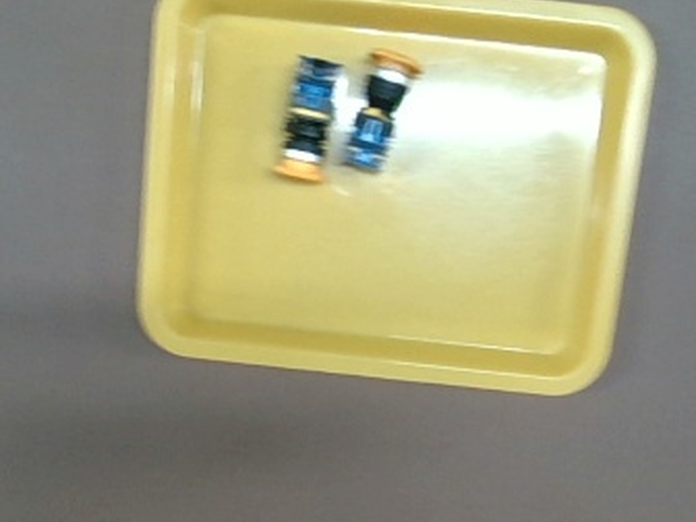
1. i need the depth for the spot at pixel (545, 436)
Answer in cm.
About 58.9 centimeters from the camera.
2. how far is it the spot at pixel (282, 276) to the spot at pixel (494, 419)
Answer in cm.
Roughly 18.9 centimeters in a straight line.
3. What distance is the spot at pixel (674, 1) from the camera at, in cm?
56.2 centimeters or so.
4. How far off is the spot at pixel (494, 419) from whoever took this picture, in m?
The depth is 0.590 meters.
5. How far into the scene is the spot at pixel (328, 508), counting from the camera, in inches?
23.7 inches from the camera.
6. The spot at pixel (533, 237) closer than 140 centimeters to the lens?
Yes.
